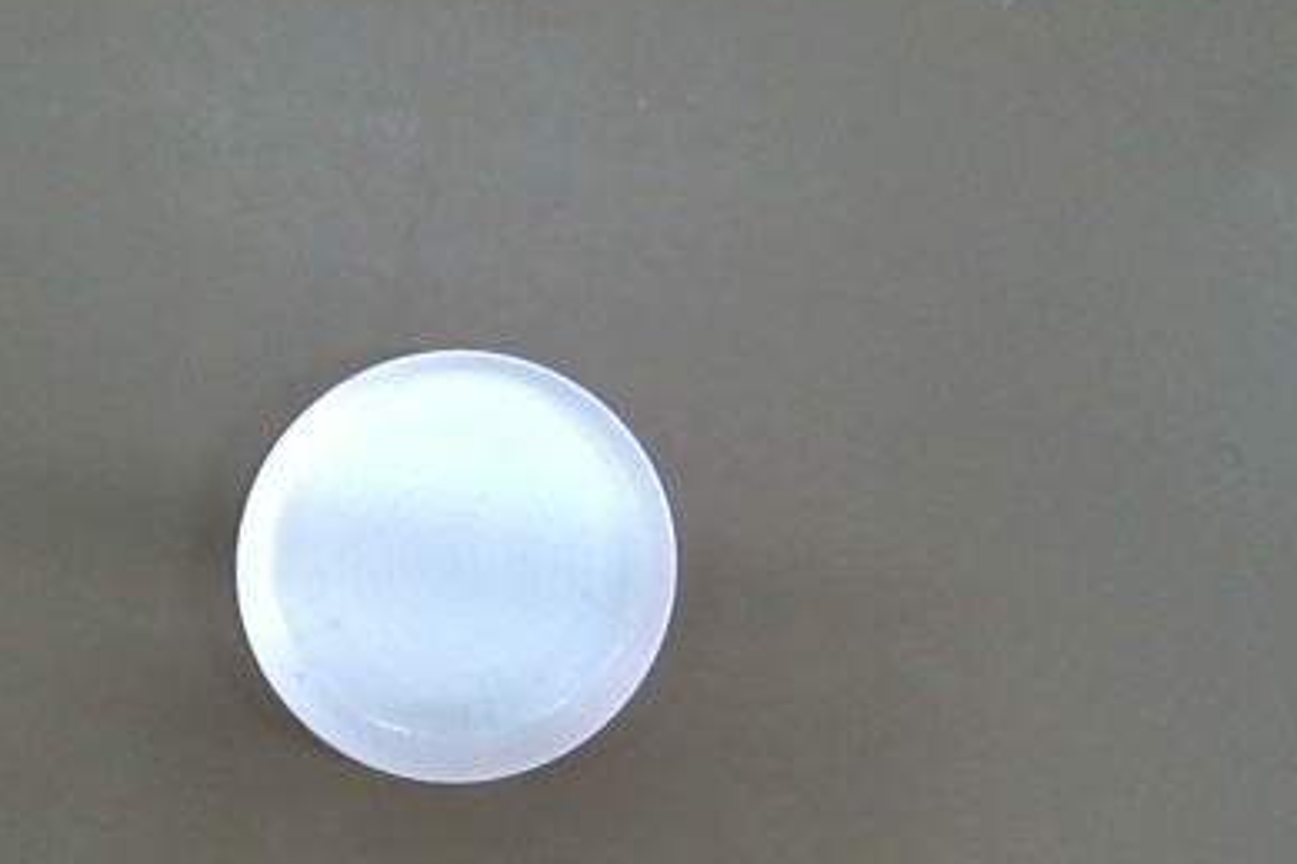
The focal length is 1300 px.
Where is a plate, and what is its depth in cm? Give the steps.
Pixel: (455, 538)
Opposite edges: (238, 567), (675, 567)
Size in pixels = 675 - 238 = 437 px
Real size ≈ 18.5 cm
Distance = focal length · real size / size in pixels = 1300 · 18.5 / 437 = 55.0 cm
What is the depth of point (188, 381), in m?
0.545
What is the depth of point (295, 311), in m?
0.543
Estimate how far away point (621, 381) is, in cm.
55.5
